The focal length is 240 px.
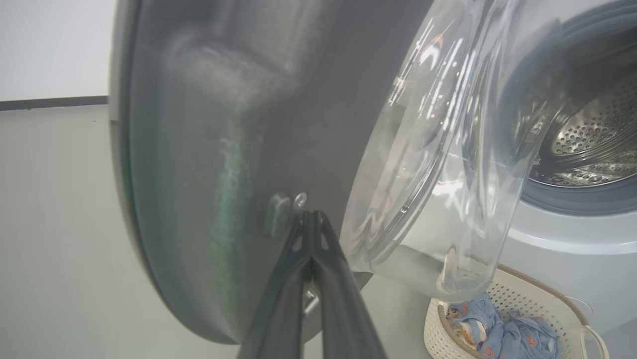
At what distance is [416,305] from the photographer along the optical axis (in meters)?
0.558

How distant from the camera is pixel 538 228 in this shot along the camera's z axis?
0.446m

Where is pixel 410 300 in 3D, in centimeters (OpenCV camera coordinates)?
(21.6, 29.5, 56.6)

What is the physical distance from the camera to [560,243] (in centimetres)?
43.6

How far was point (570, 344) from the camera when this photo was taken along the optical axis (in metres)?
0.438

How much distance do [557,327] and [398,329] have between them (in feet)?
1.079

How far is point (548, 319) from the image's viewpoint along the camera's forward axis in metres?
0.487

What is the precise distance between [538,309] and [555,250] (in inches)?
6.02

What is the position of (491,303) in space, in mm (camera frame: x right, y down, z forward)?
(396, 294, 541)

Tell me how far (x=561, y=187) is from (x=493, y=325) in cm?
30.9

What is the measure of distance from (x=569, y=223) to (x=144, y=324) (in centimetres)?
82.4

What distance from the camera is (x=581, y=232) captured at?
0.412 m

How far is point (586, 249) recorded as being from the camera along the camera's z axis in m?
0.416

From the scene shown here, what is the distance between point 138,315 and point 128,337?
0.039 meters

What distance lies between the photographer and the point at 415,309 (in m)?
0.550

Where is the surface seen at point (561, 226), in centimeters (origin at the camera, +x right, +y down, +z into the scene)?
(44.5, 9.5, 42.7)

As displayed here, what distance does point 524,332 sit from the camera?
446 millimetres
